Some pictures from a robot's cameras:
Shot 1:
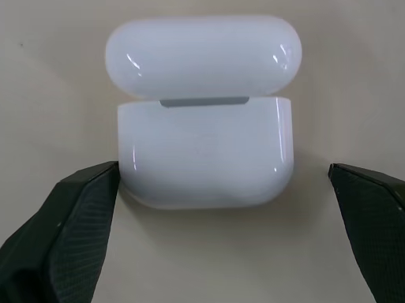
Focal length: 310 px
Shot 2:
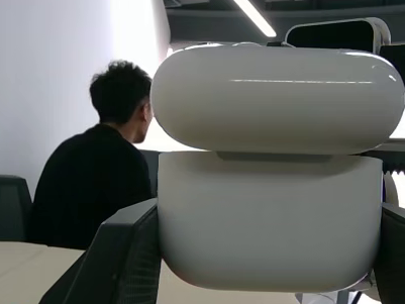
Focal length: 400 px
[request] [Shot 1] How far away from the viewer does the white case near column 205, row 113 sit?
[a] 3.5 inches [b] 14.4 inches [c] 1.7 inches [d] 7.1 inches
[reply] a
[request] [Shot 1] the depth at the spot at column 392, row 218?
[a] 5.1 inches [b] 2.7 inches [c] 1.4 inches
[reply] b
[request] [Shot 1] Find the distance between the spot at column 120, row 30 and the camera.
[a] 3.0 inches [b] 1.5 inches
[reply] a
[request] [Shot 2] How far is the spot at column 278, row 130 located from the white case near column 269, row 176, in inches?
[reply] 0.5 inches
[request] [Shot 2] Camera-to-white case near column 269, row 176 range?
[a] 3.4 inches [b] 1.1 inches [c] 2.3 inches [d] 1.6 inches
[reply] a
